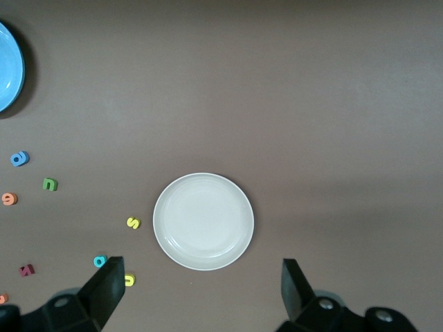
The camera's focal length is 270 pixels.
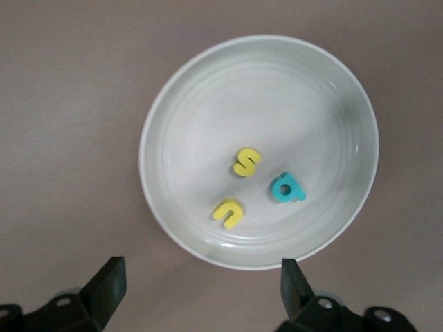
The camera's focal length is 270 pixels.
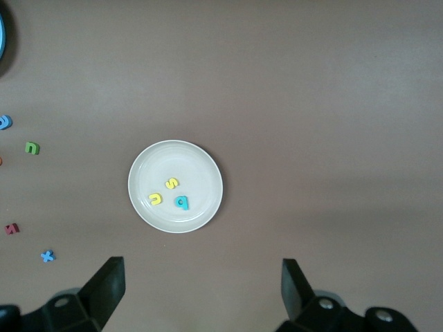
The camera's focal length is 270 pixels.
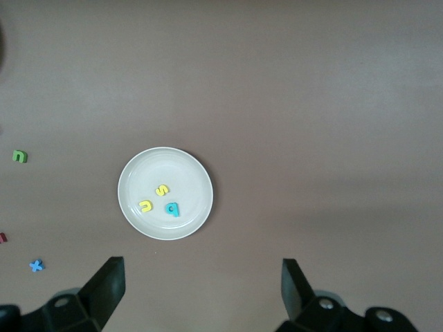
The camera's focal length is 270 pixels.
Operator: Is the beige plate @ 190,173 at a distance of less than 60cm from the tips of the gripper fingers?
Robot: Yes
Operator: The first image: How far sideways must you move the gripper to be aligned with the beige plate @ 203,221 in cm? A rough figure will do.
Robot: 3 left
